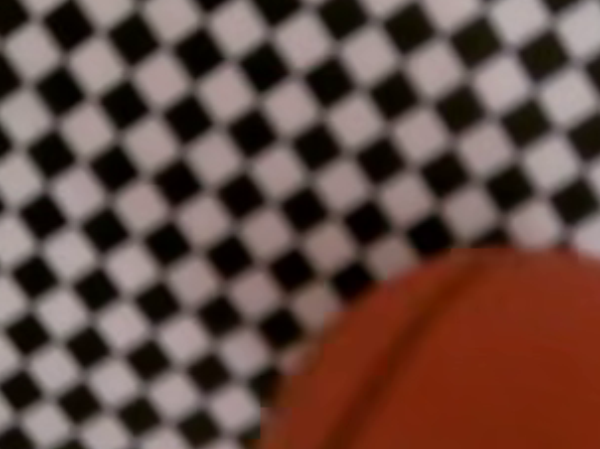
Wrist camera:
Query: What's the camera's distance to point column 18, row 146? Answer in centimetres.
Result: 10.9 centimetres.
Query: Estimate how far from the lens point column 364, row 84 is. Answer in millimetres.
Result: Roughly 103 millimetres.
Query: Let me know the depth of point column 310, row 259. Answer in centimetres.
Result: Estimated at 11.1 centimetres.
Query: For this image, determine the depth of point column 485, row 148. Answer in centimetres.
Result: It's about 10.4 centimetres away.
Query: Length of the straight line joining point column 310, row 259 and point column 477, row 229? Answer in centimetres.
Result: roughly 2.7 centimetres
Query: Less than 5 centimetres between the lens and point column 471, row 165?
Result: no
